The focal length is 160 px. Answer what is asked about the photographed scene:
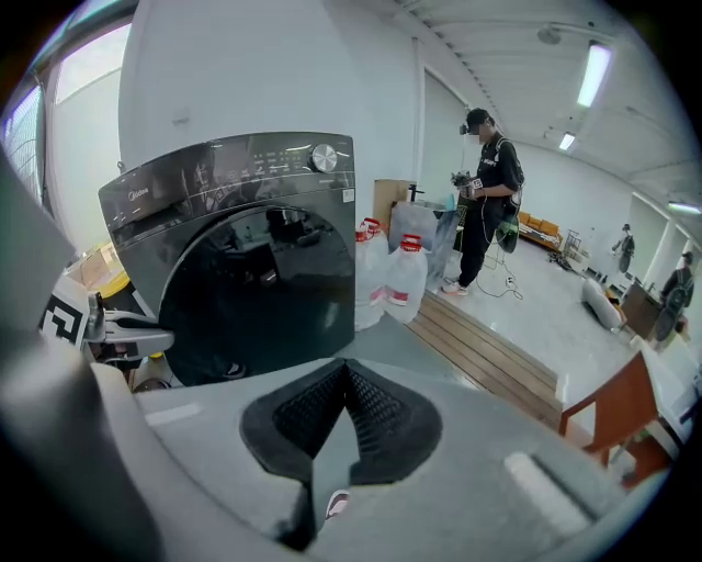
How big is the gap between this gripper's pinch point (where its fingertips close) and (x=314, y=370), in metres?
0.022

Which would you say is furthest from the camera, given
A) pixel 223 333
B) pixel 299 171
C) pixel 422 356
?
pixel 422 356

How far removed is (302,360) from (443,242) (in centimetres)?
152.6

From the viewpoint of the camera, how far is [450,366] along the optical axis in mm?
679

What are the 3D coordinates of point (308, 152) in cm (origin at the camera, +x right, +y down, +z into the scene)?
(-8.7, -27.0, 30.7)

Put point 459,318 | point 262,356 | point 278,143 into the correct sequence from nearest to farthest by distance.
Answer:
point 278,143 → point 262,356 → point 459,318

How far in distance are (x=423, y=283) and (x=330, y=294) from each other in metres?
0.606

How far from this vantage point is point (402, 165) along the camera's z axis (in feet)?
4.705

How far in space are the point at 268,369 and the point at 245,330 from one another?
0.714 feet

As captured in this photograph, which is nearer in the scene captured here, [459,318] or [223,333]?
[223,333]

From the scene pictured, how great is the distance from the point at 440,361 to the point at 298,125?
5.128ft

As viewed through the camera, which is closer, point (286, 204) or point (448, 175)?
point (286, 204)

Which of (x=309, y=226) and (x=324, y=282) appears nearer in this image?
(x=309, y=226)

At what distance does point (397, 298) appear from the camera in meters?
0.929

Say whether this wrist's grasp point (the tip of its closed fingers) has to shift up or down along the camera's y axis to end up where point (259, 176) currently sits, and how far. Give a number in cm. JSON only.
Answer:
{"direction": "up", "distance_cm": 24.8}

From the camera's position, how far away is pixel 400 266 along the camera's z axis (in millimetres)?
869

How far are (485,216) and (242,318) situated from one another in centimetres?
167.2

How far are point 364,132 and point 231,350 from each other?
5.150 ft

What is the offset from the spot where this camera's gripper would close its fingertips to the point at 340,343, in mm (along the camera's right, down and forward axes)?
(-31, 256, 627)

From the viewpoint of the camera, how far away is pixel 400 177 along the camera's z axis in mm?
1499

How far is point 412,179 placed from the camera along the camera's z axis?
5.276ft

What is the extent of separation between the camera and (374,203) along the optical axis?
1.445 meters

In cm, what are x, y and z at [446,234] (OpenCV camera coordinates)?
(93.3, -39.7, 142.1)

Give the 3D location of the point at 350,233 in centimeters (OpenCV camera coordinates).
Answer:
(0.5, -12.7, 48.4)

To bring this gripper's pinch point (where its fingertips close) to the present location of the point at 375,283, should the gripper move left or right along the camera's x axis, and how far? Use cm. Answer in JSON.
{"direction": "right", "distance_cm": 12.9}

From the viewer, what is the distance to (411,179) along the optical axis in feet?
5.275

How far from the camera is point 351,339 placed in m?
0.790
